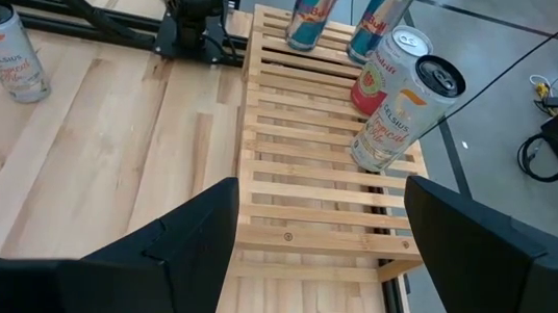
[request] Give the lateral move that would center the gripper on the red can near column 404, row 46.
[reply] Right by 12.2 cm
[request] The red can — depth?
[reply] 40.2 cm
